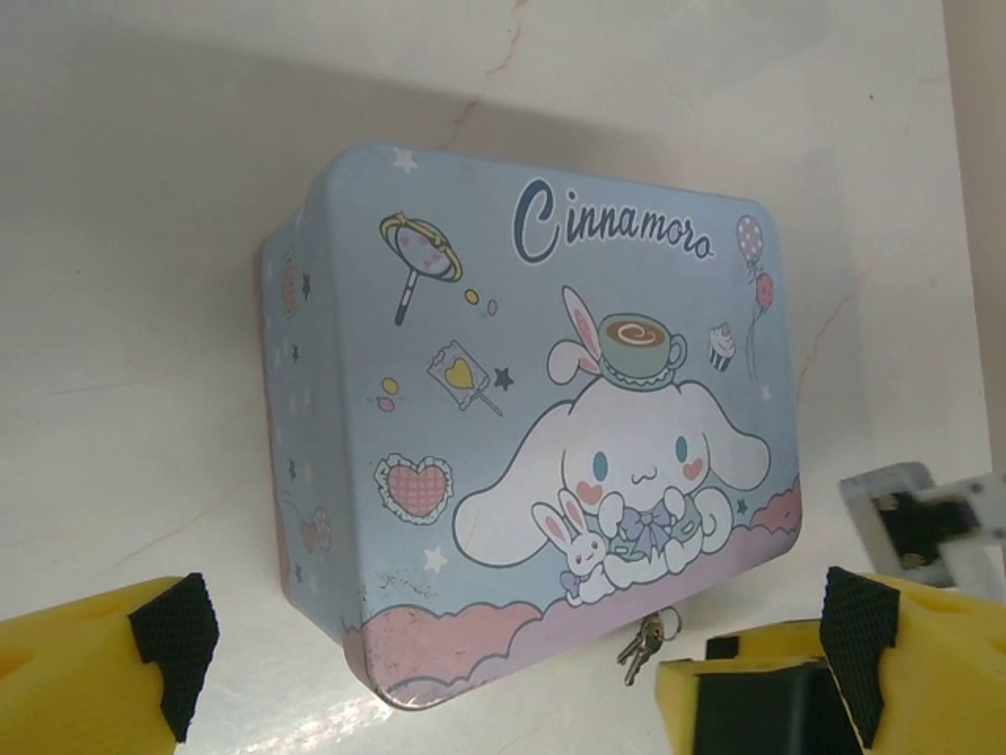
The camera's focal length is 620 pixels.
Ignore everything else; how wide is the pale blue cartoon tin?
123 millimetres
Along the viewing direction, how far away is the pale blue cartoon tin?
156 millimetres
If you measured the pale blue cartoon tin with a tape, what would you get along its longest side?
177 millimetres
